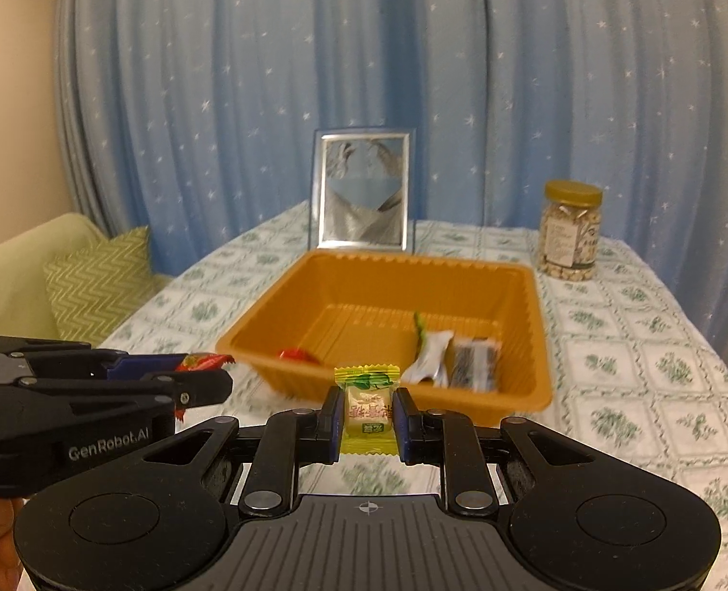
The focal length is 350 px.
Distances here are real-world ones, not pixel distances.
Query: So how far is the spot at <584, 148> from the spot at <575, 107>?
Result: Close to 0.094 meters.
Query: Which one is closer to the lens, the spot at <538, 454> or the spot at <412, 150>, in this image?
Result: The spot at <538, 454>, I think.
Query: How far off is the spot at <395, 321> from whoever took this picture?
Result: Depth: 0.418 meters.
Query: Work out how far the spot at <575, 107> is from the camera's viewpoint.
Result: Around 0.589 meters.
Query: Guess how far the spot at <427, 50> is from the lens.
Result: About 0.596 meters from the camera.
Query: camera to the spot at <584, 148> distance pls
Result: It's roughly 0.619 meters from the lens.
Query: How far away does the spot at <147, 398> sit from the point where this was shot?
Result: Roughly 0.102 meters.
